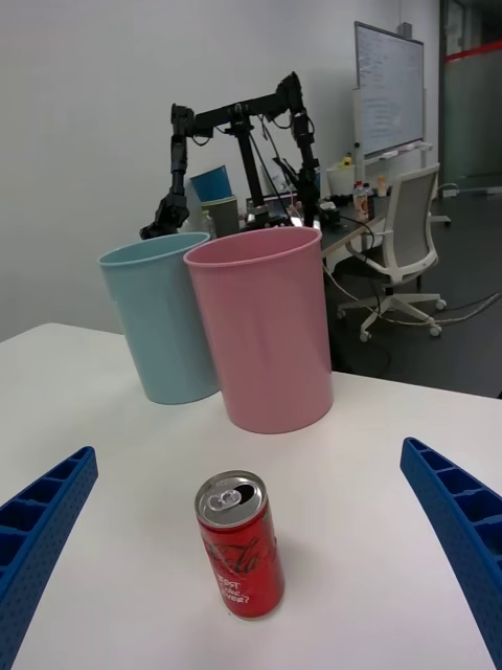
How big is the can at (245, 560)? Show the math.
True span ~ 10.9 cm
Opposite edges: (223, 472), (259, 615)
Span in the image = sqrt((259 - 223)**2 + (615 - 472)**2) = 147 px
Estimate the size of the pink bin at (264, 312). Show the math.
True span ~ 26.3 cm
Opposite edges: (250, 233), (283, 431)
Span in the image = sqrt((283 - 250)**2 + (431 - 233)**2) = 201 px
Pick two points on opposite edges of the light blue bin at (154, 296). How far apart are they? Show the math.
True span ~ 26.1 cm
Opposite edges: (153, 239), (164, 403)
Span in the image = sqrt((164 - 153)**2 + (403 - 239)**2) = 164 px
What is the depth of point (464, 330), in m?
2.414
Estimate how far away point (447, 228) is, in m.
4.557
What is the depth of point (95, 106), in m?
1.733
